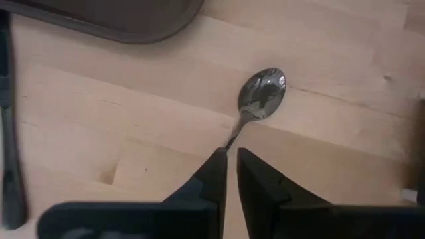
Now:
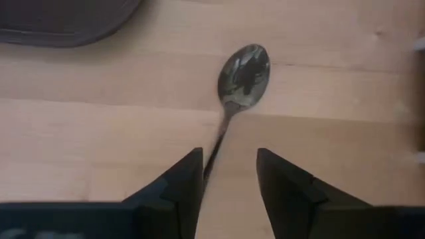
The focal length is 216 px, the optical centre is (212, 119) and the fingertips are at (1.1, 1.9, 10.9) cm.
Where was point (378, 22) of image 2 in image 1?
[388, 67]
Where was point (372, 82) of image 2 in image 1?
[373, 119]
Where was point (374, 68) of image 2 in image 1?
[378, 107]
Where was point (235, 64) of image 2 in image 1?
[256, 81]
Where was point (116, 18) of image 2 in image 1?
[172, 27]
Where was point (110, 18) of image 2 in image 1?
[167, 26]
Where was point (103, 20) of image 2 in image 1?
[161, 27]
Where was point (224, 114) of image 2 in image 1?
[239, 120]
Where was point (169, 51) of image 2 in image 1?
[205, 60]
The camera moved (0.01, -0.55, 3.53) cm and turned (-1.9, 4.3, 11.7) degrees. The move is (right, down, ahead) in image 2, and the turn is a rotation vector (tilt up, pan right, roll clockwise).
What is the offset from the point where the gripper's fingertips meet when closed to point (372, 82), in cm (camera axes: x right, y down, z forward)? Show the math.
In image 1: (373, 119)
Lens distortion: small
With the camera's turn undone = (373, 119) rotated by (1.9, -4.3, -11.7) degrees = (346, 83)
Shift in x = 346 − 372 = -26 px
Pixels from centre = 346 − 212 = 134 px
Depth = (focal length × move right − pixels from centre × move ahead) / shift = (216 × 0.01 − 134 × 3.53) / (-26) = (2.16 − 473.02) / (-26) = -470.86 / (-26) = 18.1 cm
Right of the camera ≈ 13.6 cm
Down from the camera ≈ -3.1 cm
From the fingertips = (right, down, depth) − fingertips = (13.6, -3.1, 18.1) − (1.1, 1.9, 10.9) = (12.5, -5.0, 7.2) cm
Between the fingers? no
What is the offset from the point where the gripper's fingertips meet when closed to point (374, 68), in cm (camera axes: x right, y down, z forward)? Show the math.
In image 1: (378, 107)
Lens distortion: small
With the camera's turn undone = (378, 107) rotated by (1.9, -4.3, -11.7) degrees = (348, 70)
Shift in x = 348 − 374 = -26 px
Pixels from centre = 348 − 212 = 136 px
Depth = (focal length × move right − pixels from centre × move ahead) / shift = (216 × 0.01 − 136 × 3.53) / (-26) = (2.16 − 480.08) / (-26) = -477.92 / (-26) = 18.4 cm
Right of the camera ≈ 14.0 cm
Down from the camera ≈ -4.4 cm
From the fingertips = (right, down, depth) − fingertips = (14.0, -4.4, 18.4) − (1.1, 1.9, 10.9) = (12.9, -6.3, 7.5) cm
Between the fingers? no
